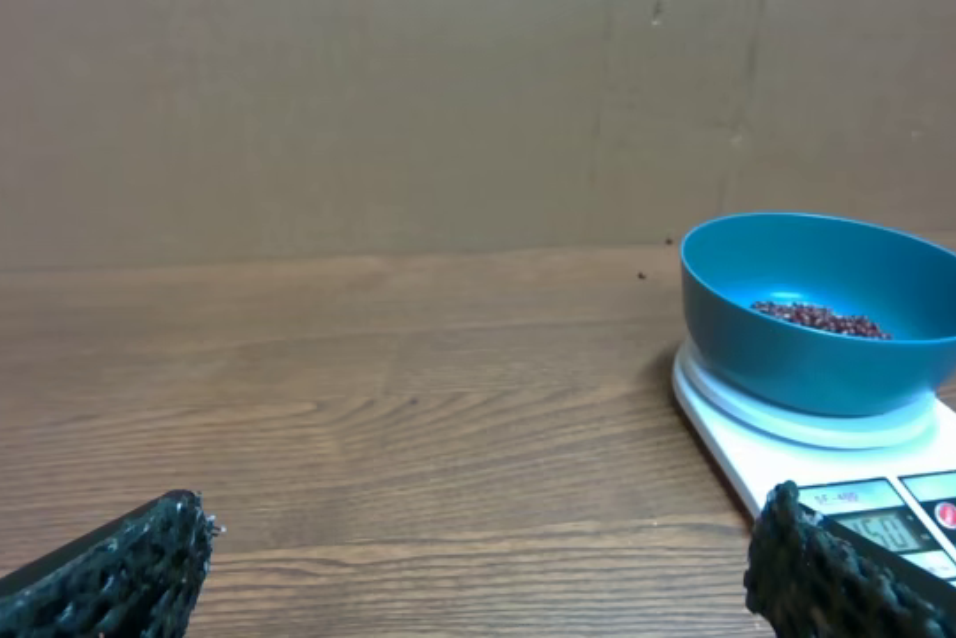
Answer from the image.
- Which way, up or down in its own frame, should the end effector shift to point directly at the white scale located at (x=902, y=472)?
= down
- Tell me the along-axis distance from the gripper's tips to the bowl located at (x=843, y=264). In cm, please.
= 30.3
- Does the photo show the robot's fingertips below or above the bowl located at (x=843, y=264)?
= below
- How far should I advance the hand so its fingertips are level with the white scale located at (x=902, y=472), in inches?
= 6.5
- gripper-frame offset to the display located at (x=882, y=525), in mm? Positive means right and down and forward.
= [193, 140, 136]
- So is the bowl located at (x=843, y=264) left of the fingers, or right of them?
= right
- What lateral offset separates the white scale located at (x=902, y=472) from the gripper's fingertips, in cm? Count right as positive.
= 21.9
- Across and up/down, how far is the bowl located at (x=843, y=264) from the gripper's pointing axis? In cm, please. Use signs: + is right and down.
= [24.6, 6.7]
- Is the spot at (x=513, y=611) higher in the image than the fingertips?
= no
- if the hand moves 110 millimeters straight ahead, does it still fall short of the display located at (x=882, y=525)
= yes
